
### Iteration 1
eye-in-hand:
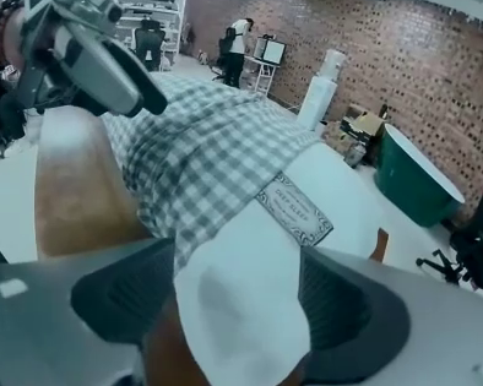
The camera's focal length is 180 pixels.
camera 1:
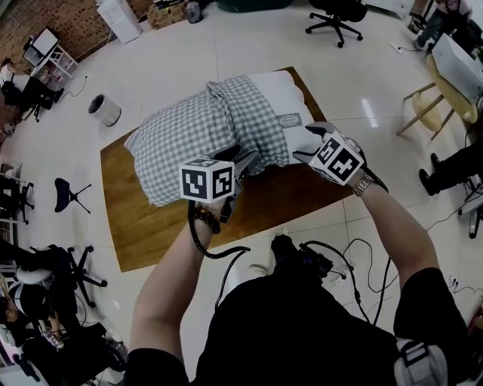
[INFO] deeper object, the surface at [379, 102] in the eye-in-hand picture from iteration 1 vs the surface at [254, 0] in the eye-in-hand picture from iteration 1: surface at [254, 0] in the eye-in-hand picture from iteration 1

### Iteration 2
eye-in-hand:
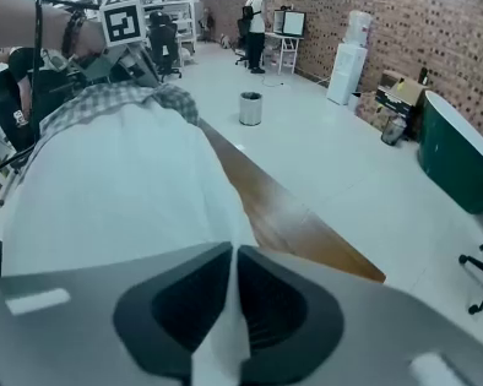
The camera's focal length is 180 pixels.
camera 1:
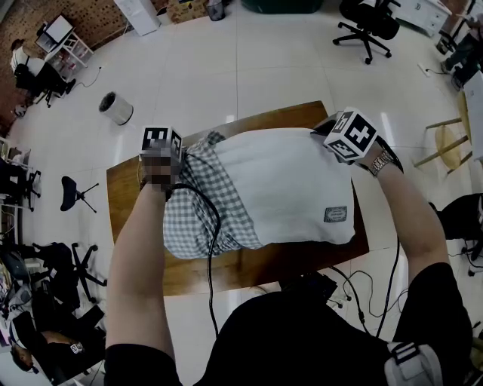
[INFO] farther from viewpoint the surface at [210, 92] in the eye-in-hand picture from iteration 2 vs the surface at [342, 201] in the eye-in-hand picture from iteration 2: surface at [210, 92] in the eye-in-hand picture from iteration 2
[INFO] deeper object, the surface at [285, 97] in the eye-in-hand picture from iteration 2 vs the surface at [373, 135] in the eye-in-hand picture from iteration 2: surface at [285, 97] in the eye-in-hand picture from iteration 2
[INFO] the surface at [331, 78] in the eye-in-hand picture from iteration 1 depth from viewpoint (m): 2.34
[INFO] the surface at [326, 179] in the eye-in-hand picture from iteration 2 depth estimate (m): 1.44
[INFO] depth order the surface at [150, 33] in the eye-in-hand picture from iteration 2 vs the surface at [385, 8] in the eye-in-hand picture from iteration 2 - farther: surface at [150, 33] in the eye-in-hand picture from iteration 2
